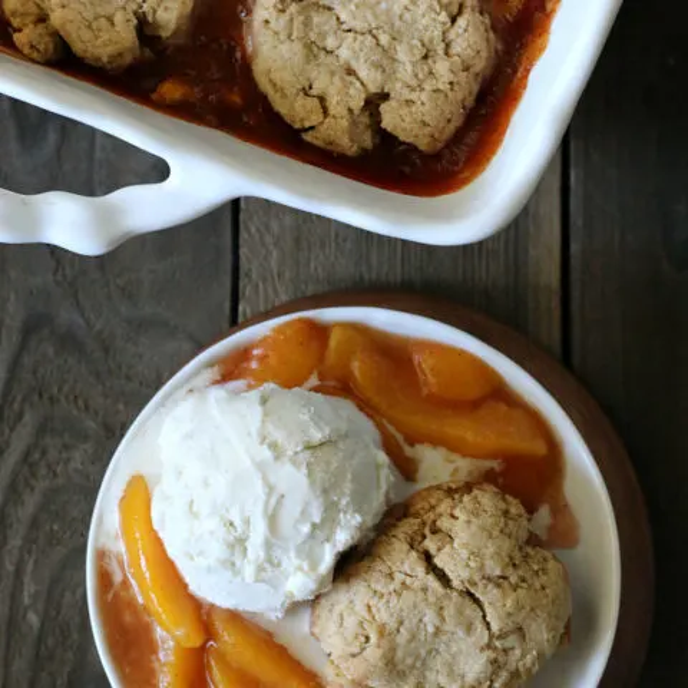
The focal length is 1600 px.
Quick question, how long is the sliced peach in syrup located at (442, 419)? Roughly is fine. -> 5 centimetres.
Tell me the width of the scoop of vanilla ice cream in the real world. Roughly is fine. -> 6 centimetres.
